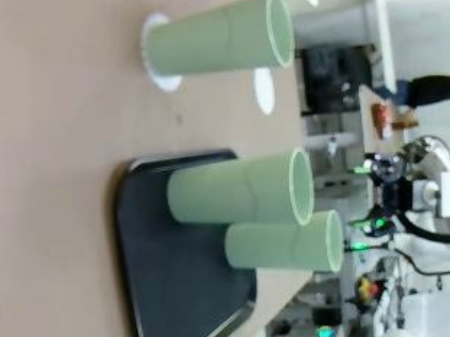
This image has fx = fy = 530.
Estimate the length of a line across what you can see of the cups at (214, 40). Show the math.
True span: about 18.1 cm
Endpoints: (141, 56), (292, 25)
Apparent span = sqrt((292 - 141)^2 + (56 - 25)^2) = 154 px
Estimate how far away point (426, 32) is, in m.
4.581
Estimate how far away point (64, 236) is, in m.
0.451
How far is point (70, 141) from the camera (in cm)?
46.1
